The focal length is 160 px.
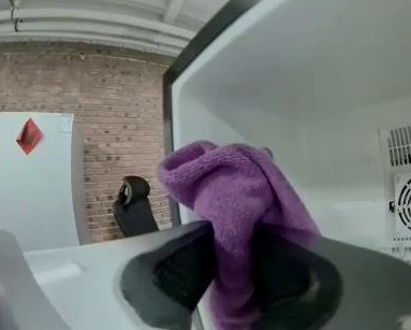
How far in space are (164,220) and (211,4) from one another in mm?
2174

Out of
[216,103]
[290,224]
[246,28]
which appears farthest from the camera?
[216,103]

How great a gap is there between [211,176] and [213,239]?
0.127ft

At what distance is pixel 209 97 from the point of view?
120 mm

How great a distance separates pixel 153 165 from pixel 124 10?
1.592 m

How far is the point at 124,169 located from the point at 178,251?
1.511 meters

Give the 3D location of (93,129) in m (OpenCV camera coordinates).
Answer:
(-0.982, -0.281, 1.288)

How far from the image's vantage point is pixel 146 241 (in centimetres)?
7.5

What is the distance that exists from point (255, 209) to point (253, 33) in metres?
0.094

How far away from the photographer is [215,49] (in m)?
0.076

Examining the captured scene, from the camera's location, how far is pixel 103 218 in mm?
1315

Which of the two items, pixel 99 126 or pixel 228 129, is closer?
pixel 228 129

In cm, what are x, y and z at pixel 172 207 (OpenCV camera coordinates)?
(-2.7, 3.4, 13.0)

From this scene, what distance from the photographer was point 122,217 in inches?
34.83

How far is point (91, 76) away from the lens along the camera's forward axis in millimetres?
1254

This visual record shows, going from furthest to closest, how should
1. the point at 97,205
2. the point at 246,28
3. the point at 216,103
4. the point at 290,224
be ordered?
1. the point at 97,205
2. the point at 216,103
3. the point at 290,224
4. the point at 246,28

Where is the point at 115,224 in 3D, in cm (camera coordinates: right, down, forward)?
(-79.8, 52.6, 135.7)

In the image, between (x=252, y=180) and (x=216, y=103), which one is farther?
(x=216, y=103)

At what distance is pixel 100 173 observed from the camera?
4.317 feet

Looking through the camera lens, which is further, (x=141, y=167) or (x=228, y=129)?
(x=141, y=167)

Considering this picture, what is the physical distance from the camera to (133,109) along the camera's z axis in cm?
143.9

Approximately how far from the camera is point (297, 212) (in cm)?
8.6
